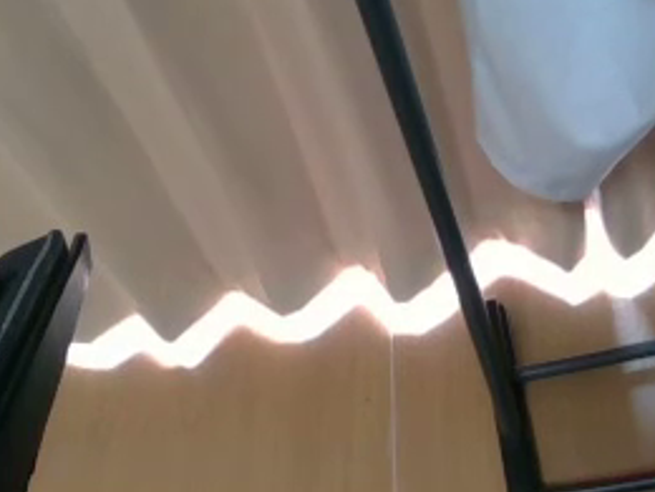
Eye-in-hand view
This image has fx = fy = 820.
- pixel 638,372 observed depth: 91 centimeters
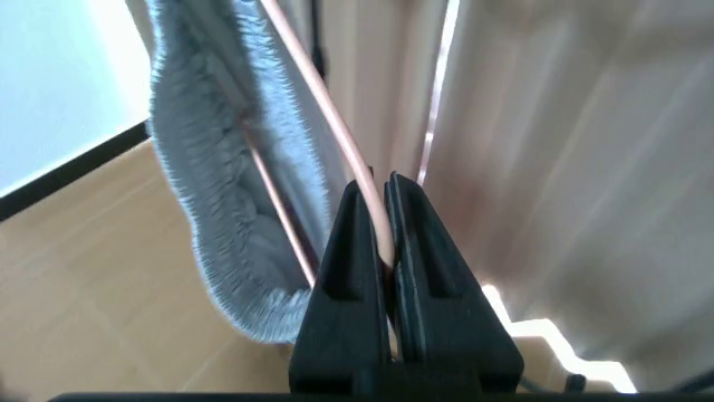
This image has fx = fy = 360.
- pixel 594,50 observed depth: 54 centimeters
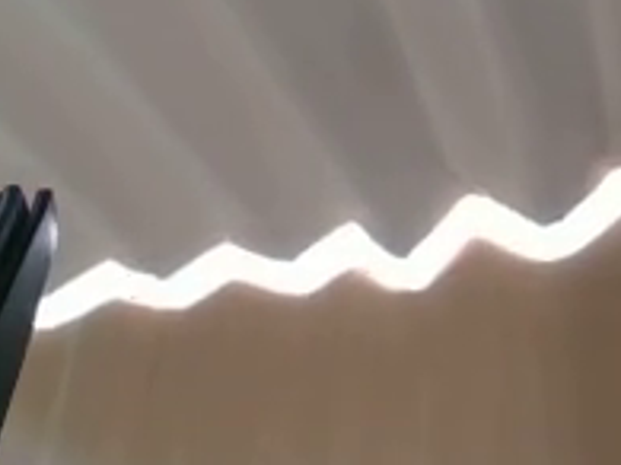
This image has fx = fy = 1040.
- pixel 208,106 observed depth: 102 centimeters
